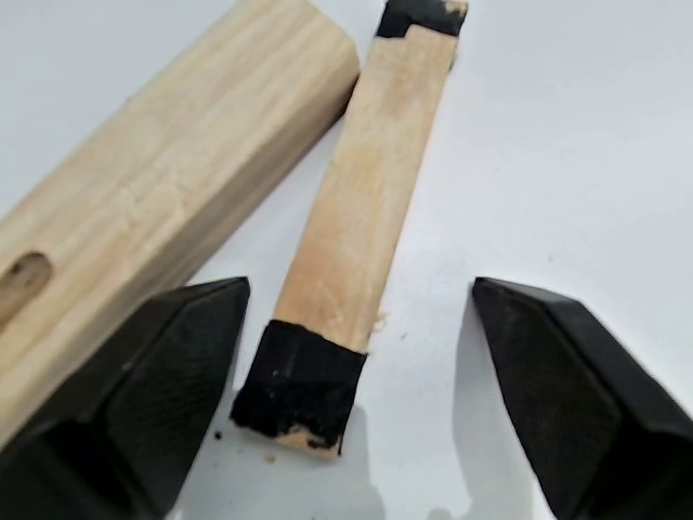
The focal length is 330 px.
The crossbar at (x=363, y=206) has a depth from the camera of 9.3cm.
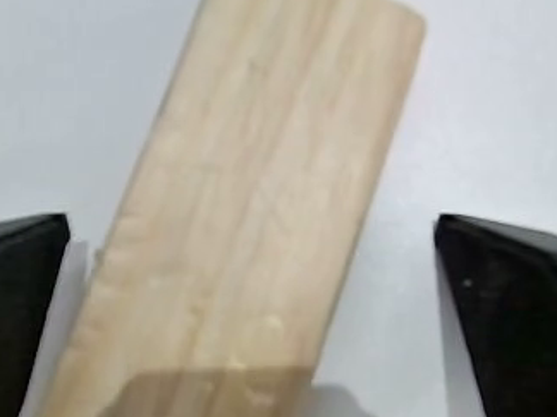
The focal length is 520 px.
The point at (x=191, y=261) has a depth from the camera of 8.1cm.
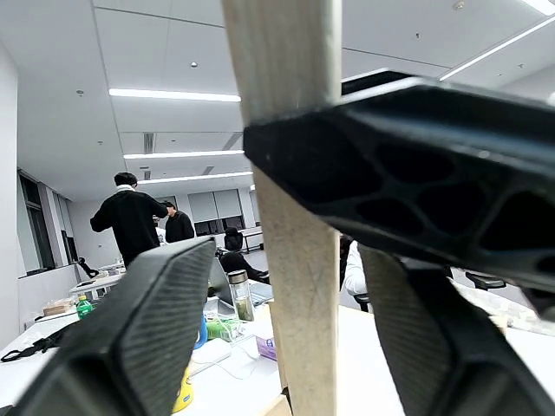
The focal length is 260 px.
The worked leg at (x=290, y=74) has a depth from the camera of 6.2cm.
